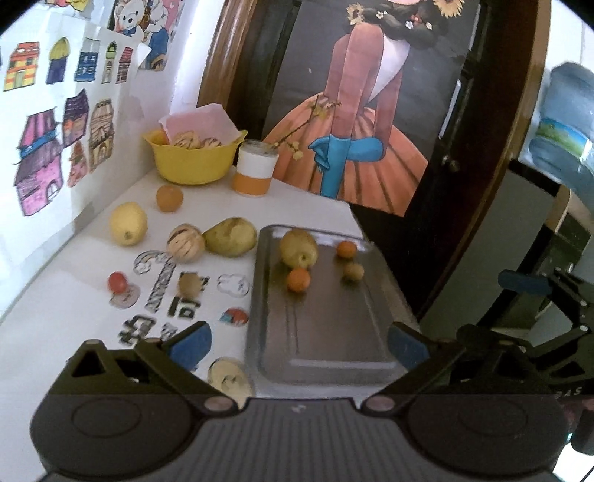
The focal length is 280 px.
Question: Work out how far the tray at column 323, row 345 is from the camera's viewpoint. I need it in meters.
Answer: 0.283

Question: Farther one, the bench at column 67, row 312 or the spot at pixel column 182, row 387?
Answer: bench at column 67, row 312

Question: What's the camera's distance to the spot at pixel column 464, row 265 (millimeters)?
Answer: 809

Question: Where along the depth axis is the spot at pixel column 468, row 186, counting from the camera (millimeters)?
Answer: 817

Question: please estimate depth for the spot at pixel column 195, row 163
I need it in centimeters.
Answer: 46.1

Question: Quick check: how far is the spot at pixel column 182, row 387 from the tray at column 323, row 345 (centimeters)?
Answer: 23.4

